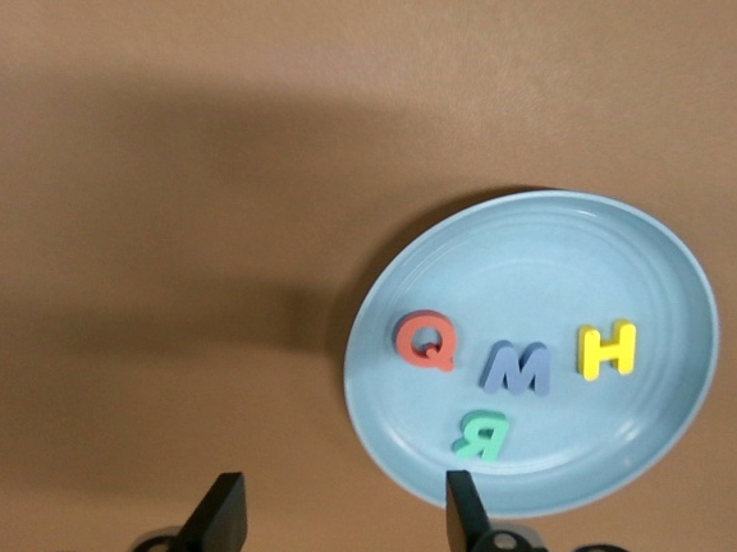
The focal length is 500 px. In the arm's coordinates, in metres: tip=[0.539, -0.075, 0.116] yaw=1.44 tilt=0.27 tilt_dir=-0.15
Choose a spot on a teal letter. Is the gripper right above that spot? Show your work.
Teal letter: at (484, 428)
Going straight down, the gripper lands at: (355, 350)
Gap right in the image ≈ 0.075 m
Gap up in the image ≈ -0.063 m
Image right, in the arm's axes = (cos(yaw), sin(yaw)) = (cos(1.44), sin(1.44)) = (0.130, 0.991)
Image up, in the arm's axes = (-sin(yaw), cos(yaw)) = (-0.991, 0.130)
Move = gap right × image right + gap up × image up = 0.075 × (0.130, 0.991) + (-0.063) × (-0.991, 0.130) = (0.072, 0.066) m
New position = tip + move = (0.539, -0.075) + (0.072, 0.066) = (0.611, -0.009) m
Distance to move = √(0.072² + 0.066²) = 0.098 m
Lined up (within 0.02 m)? 0.098 ≥ 0.02, so no
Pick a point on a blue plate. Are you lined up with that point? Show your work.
Blue plate: at (523, 268)
Going straight down, the gripper lands at: (355, 350)
Gap right in the image ≈ 0.088 m
Gap up in the image ≈ 0.038 m
Image right, in the arm's axes = (cos(yaw), sin(yaw)) = (cos(1.44), sin(1.44)) = (0.130, 0.991)
Image up, in the arm's axes = (-sin(yaw), cos(yaw)) = (-0.991, 0.130)
Move = gap right × image right + gap up × image up = 0.088 × (0.130, 0.991) + 0.038 × (-0.991, 0.130) = (-0.026, 0.092) m
New position = tip + move = (0.539, -0.075) + (-0.026, 0.092) = (0.513, 0.017) m
Distance to move = √((-0.026)² + 0.092²) = 0.096 m
Lined up (within 0.02 m)? 0.096 ≥ 0.02, so no
